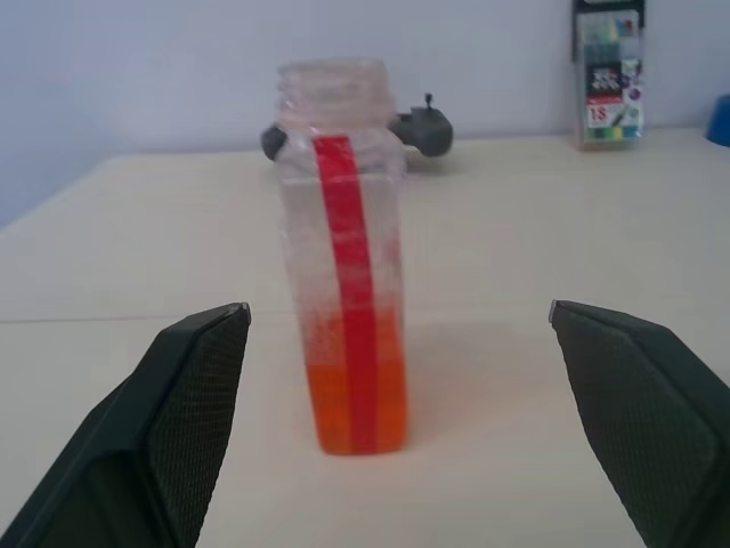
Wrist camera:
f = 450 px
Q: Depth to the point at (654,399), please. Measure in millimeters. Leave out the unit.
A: 67
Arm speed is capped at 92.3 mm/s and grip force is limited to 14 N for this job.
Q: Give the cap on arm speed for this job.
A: 92.3 mm/s
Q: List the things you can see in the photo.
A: There is a clear bottle with a red stripe and some orange liquid, a dark grey object behind it, a pack of coloured pens, part of a blue object and two dark gripper fingers on a pale surface.
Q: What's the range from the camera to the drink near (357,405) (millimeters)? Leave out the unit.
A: 190
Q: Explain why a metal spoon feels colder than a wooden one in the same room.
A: Metal conducts heat away from your hand faster than wood does.
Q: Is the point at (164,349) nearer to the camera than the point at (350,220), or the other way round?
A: point at (164,349)
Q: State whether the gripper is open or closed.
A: Open
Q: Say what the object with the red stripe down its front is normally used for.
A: It is normally used for holding liquids.
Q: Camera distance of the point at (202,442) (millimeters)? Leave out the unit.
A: 73
